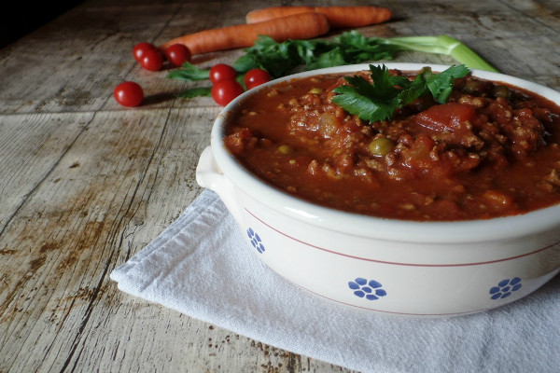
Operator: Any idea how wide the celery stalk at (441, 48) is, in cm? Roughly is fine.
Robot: 2 cm
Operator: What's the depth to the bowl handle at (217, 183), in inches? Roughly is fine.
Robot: 17 in
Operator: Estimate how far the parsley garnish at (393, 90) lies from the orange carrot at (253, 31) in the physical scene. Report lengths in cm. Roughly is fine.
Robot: 48 cm
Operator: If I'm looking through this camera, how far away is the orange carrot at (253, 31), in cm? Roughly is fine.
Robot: 89 cm
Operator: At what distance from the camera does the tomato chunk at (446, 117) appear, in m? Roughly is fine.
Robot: 0.43 m
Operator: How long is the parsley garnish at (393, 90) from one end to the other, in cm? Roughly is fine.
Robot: 7 cm
